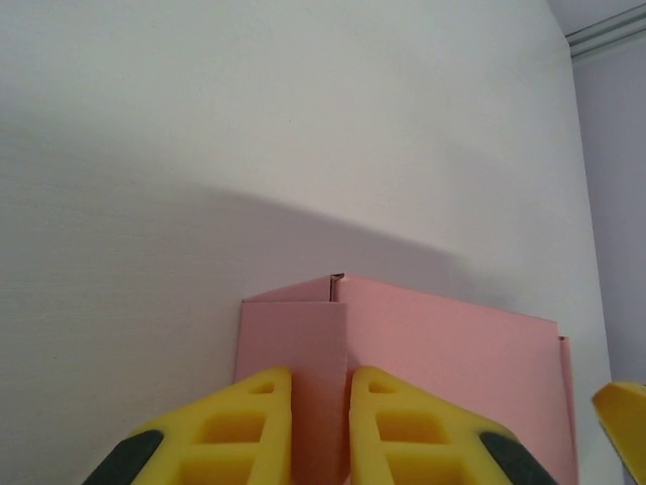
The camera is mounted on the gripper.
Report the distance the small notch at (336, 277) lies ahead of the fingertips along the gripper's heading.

1.0 cm

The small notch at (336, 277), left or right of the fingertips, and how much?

Right: 0.2 cm

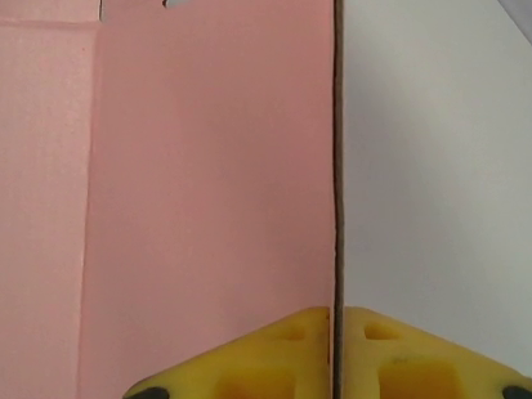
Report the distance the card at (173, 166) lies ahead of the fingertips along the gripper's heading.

7.3 cm

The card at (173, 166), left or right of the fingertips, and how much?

Left: 5.2 cm

